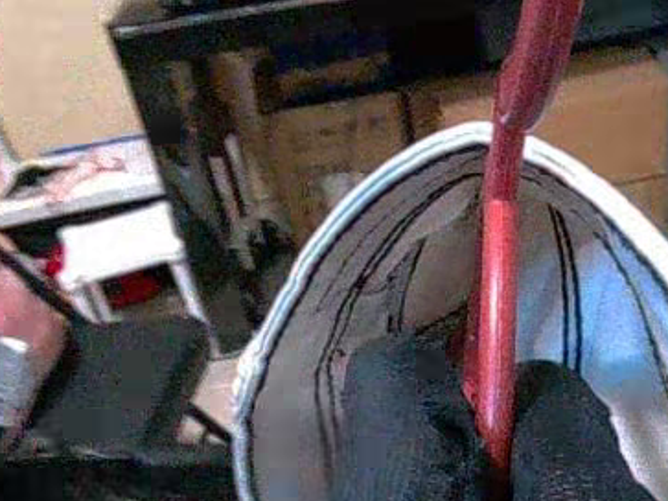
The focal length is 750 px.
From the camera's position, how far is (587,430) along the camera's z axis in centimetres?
7.2

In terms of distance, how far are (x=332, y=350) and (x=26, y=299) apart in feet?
3.197

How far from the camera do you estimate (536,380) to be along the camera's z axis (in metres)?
0.082

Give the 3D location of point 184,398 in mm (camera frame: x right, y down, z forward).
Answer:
(-189, 192, 967)

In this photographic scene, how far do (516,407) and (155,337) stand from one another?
0.991 metres

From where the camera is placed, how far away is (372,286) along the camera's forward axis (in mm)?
133

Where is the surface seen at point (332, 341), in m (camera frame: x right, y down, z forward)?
(0.000, 0.017, 0.135)

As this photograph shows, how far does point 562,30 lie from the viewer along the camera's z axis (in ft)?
0.243

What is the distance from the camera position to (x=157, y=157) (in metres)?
1.389

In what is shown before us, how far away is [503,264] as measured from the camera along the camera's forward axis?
0.084 meters

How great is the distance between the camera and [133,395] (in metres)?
0.958

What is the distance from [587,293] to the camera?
0.379 feet
